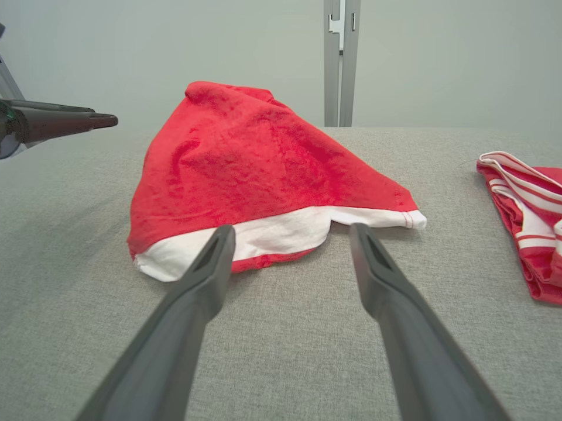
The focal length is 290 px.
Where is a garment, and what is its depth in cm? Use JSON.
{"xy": [247, 168], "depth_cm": 24.5}
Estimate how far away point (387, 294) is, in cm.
7.9
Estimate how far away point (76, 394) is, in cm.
20.1
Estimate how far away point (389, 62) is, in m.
0.674
